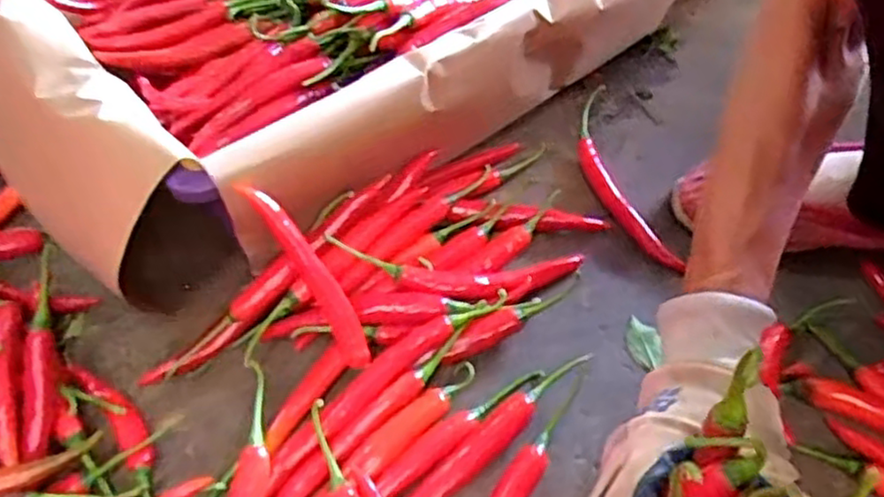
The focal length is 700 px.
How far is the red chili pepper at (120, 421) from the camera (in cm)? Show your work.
Edge pixels: (78, 365), (142, 467)
Physical size ≈ 7.3 cm
Size in pixels = sqrt((142 - 78)^2 + (467 - 365)^2) = 120 px
Distance = focal length * physical size / size in pixels = 700 * 7.3 / 120 = 42.6 cm
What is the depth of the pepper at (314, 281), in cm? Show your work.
Edge pixels: (250, 186), (365, 365)
Physical size ≈ 12.5 cm
Size in pixels = sqrt((365 - 250)^2 + (365 - 186)^2) = 213 px
Distance = focal length * physical size / size in pixels = 700 * 12.5 / 213 = 41.1 cm
